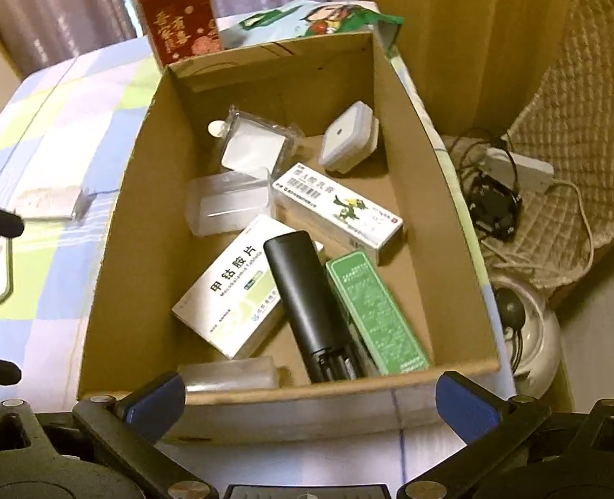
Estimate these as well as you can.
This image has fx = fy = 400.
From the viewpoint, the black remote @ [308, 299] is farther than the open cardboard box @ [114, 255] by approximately 6 cm.
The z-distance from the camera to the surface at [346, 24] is 48 cm.
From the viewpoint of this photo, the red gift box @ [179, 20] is 51 cm away.
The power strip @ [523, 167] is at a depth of 75 cm.
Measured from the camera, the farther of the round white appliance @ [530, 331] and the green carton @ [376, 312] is the round white appliance.
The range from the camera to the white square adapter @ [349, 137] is 37 cm.
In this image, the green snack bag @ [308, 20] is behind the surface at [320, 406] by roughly 34 cm.
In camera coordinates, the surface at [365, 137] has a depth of 37 cm.
